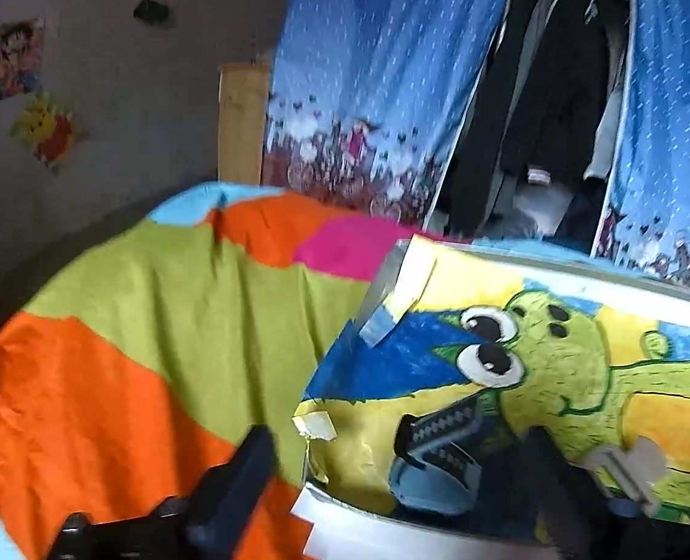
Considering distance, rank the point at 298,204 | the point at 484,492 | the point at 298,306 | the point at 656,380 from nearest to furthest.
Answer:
the point at 484,492 → the point at 656,380 → the point at 298,306 → the point at 298,204

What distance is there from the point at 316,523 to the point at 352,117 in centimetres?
100.6

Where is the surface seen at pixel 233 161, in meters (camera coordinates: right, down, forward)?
(-0.462, -0.490, 1.433)

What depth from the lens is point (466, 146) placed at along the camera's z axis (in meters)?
0.901

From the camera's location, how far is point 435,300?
0.335 meters

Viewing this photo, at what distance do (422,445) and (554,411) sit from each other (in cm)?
14.2

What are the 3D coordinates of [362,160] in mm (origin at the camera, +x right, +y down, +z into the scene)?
(44, -341, 1029)

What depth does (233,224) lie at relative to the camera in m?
0.499

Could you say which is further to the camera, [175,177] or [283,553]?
[175,177]

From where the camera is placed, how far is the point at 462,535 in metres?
0.170

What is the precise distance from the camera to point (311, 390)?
0.752ft

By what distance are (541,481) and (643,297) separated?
0.321m

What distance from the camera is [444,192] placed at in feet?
3.251

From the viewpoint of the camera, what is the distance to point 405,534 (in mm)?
189

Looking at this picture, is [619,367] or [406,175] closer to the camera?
[619,367]

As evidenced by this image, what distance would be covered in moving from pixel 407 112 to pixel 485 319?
0.766 m

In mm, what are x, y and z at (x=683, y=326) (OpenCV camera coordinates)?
(337, 34, 260)

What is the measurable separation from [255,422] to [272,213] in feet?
1.148

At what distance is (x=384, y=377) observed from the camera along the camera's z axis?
0.278m

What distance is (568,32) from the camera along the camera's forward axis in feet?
2.184

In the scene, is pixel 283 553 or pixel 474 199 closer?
pixel 283 553

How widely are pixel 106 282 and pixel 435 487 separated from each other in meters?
0.356

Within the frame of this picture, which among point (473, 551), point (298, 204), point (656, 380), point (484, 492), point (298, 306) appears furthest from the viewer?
point (298, 204)
